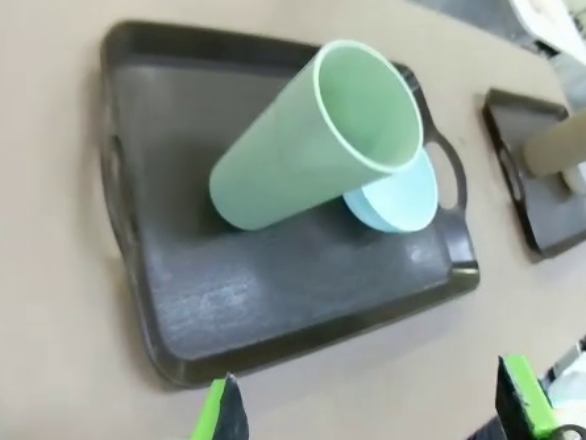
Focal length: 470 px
Out of the light blue bowl located at x=406, y=200 and the pale green tumbler located at x=302, y=145, the one further from the camera is the light blue bowl.
Of the surface at x=92, y=214 and the brown tumbler located at x=573, y=142, the one farther from the camera is the brown tumbler located at x=573, y=142.
Measured from the camera, the surface at x=278, y=406 sits behind the surface at x=307, y=83 by 108 mm.
In camera coordinates, the surface at x=491, y=88 has a depth of 681 mm.
The z-distance from the camera to the surface at x=210, y=311 is 348 mm.
